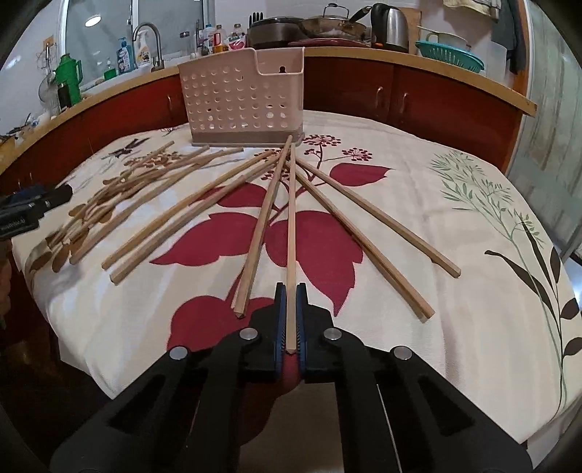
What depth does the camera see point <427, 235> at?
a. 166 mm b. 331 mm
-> a.
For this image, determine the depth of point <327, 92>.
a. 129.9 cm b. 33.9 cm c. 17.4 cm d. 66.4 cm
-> d.
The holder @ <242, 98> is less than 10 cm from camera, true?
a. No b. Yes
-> a.
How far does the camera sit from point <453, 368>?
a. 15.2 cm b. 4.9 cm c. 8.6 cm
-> c.
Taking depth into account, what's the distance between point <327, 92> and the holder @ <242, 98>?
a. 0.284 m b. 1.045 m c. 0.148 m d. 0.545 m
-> d.
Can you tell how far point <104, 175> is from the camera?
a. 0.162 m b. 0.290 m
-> b.
